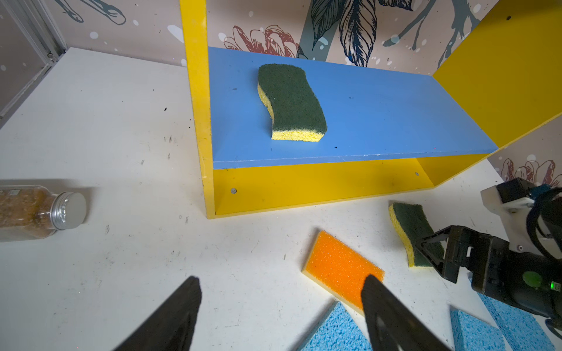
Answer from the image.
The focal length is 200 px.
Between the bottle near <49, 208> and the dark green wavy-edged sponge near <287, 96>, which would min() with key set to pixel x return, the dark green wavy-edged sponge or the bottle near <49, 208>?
the bottle

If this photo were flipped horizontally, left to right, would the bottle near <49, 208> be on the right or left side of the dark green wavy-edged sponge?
right

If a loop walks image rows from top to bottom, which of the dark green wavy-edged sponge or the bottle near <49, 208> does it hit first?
the dark green wavy-edged sponge

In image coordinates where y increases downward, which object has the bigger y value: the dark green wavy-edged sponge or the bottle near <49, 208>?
the bottle

